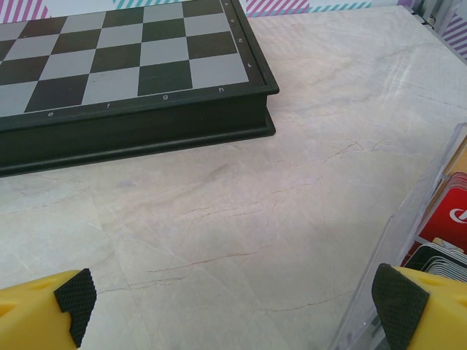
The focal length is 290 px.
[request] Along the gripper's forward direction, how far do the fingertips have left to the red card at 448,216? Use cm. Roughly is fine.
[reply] Approximately 3 centimeters.
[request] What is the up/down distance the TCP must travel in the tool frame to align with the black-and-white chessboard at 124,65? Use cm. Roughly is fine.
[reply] Shift 5 centimeters up to line up.
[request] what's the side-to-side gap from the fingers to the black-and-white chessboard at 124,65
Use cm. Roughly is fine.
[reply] My estimate is 9 centimeters to the left.
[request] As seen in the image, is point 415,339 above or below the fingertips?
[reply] Point 415,339 appears below the fingertips in the image.
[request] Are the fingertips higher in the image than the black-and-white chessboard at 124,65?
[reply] No.
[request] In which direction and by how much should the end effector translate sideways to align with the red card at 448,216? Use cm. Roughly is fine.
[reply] For the red card at 448,216: 9 centimeters to the right.
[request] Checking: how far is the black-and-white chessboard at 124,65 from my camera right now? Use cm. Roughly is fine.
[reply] About 23 centimeters from the camera.
